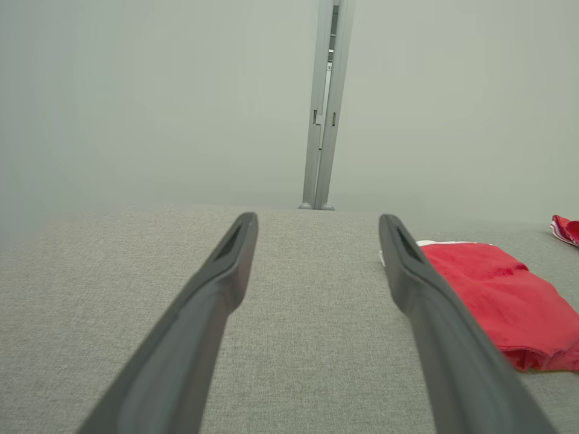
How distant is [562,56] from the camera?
698 mm

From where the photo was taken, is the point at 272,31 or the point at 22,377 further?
the point at 272,31

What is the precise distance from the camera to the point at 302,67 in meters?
0.701

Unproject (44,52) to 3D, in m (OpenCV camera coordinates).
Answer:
(-0.559, -0.377, 0.665)

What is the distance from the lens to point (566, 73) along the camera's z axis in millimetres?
717

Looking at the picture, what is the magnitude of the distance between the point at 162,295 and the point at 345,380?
0.196 metres

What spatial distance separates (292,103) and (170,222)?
17.80 inches

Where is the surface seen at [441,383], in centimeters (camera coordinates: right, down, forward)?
(3.3, 3.7, 6.2)

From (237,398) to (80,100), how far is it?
2.616 ft

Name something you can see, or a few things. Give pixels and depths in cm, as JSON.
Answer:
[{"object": "garment", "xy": [502, 301], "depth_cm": 26.9}]

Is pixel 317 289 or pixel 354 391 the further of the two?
pixel 317 289

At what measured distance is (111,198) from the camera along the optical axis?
836mm

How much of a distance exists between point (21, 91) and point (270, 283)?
0.813 m

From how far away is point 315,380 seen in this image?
238 millimetres

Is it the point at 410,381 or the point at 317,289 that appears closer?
the point at 410,381

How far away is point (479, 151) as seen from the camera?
0.813 metres

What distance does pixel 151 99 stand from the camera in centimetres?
72.3

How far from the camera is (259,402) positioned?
0.731 feet
